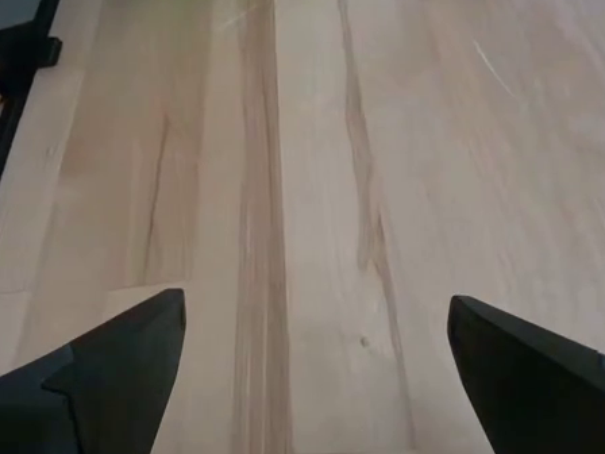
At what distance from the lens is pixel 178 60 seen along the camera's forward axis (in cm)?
29.1

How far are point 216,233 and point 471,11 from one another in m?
0.197

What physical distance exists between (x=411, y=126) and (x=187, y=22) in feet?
0.603

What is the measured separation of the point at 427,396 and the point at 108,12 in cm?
34.5

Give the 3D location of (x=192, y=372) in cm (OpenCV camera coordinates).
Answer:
(-4.9, 6.5, 19.1)

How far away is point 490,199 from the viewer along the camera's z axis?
0.205 m

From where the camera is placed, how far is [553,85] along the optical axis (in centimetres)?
22.8

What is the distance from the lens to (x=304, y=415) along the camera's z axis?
0.175 meters

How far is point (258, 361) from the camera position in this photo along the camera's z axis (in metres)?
0.188

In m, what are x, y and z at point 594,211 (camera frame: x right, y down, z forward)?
(0.125, -0.007, 0.194)

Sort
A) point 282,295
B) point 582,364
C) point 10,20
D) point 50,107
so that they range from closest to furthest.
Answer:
point 582,364, point 282,295, point 50,107, point 10,20

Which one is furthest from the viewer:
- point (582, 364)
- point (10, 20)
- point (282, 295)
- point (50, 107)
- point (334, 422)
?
point (10, 20)

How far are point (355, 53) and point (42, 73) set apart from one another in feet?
0.751

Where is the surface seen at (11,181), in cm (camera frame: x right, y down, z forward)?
(-18.4, -2.9, 26.7)

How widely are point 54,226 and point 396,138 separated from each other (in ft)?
0.644

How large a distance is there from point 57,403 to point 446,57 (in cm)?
25.4

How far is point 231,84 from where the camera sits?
27.0cm

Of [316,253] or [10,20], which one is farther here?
[10,20]

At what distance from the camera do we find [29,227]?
0.247 meters

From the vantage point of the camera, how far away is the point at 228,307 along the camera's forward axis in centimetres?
20.2

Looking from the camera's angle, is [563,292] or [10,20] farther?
[10,20]

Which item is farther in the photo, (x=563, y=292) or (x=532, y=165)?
(x=532, y=165)

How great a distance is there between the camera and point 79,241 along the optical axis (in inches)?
9.28
